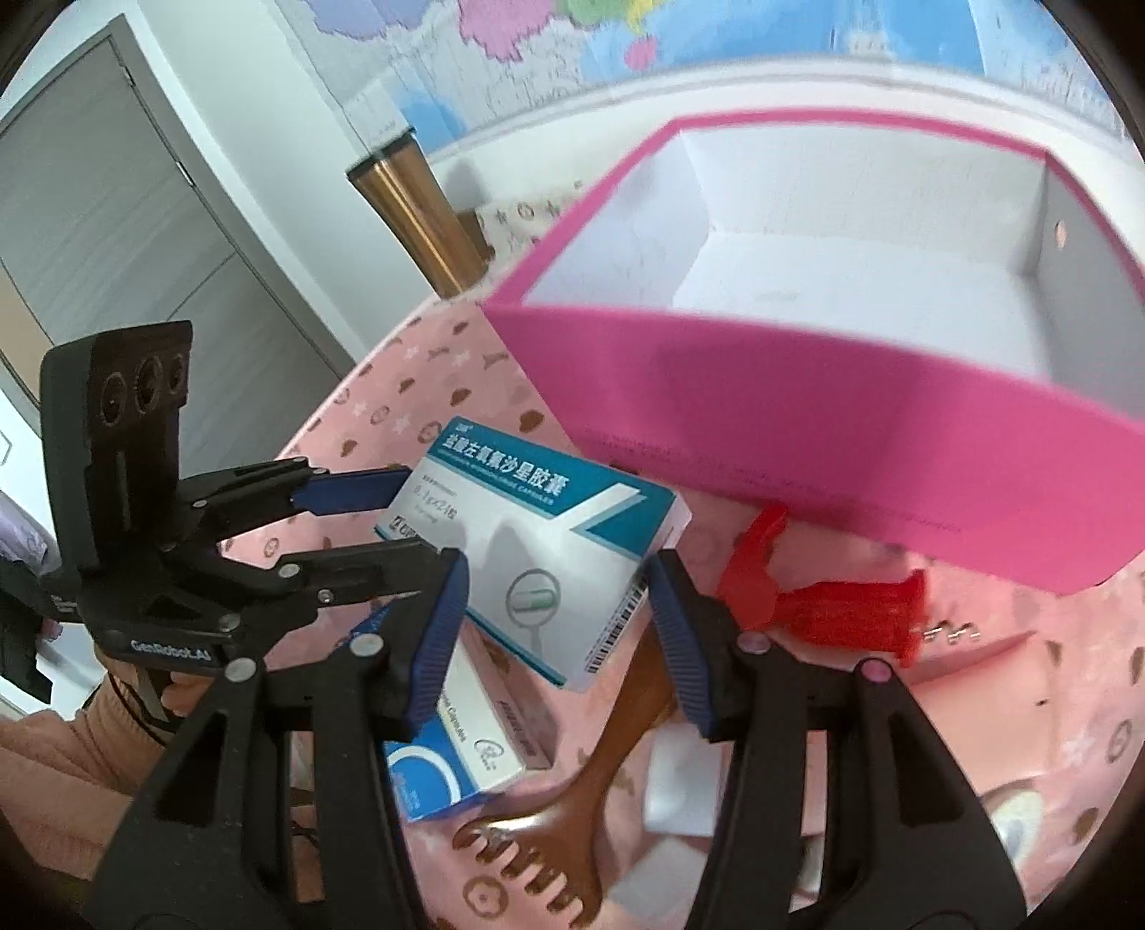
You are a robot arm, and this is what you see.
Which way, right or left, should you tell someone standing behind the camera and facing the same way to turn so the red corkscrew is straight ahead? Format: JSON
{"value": "right"}
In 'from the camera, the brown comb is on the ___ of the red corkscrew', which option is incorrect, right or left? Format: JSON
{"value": "right"}
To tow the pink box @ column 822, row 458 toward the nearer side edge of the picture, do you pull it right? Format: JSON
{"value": "yes"}
